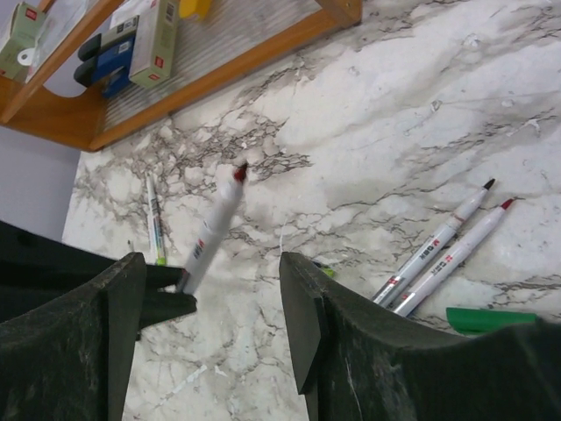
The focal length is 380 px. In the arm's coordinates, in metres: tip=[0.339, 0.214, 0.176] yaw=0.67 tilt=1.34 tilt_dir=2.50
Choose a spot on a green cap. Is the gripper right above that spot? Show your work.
Green cap: at (472, 322)
Where the gripper would land: (389, 295)
Gap right in the image ≈ 0.045 m
Gap up in the image ≈ -0.020 m
Image right, in the arm's axes = (cos(yaw), sin(yaw)) = (cos(0.67), sin(0.67)) = (0.784, 0.621)
Image up, in the arm's axes = (-sin(yaw), cos(yaw)) = (-0.621, 0.784)
Move = gap right · image right + gap up · image up = 0.045 · (0.784, 0.621) + (-0.020) · (-0.621, 0.784) = (0.048, 0.012) m
New position = tip + move = (0.339, 0.214) + (0.048, 0.012) = (0.387, 0.226) m
Length of the move = √(0.048² + 0.012²) = 0.049 m
Lined up (within 0.02 m)? 0.049 ≥ 0.02, so no
